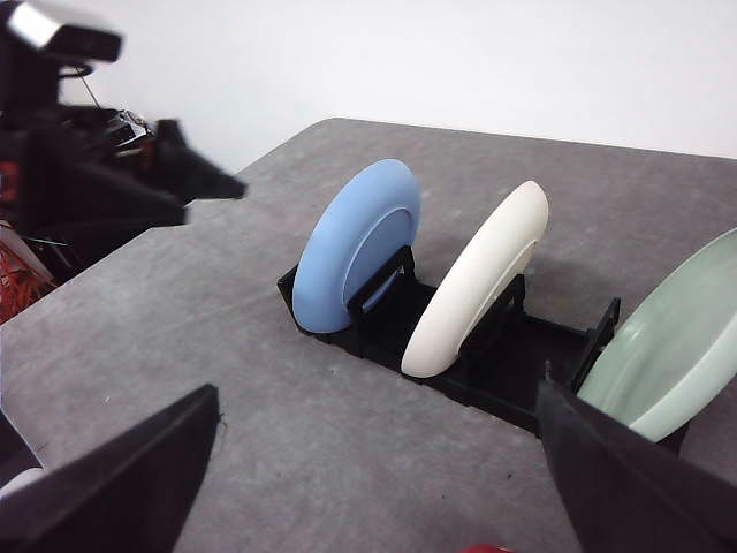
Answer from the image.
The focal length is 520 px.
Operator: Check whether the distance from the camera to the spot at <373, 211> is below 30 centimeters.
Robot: No.
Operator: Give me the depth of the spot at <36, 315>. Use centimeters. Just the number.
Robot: 79.2
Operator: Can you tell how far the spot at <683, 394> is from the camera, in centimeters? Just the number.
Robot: 28.1
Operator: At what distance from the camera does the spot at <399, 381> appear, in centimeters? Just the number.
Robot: 51.9
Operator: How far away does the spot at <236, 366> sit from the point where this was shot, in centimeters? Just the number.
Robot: 59.5
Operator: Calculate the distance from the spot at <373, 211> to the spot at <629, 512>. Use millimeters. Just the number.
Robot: 400
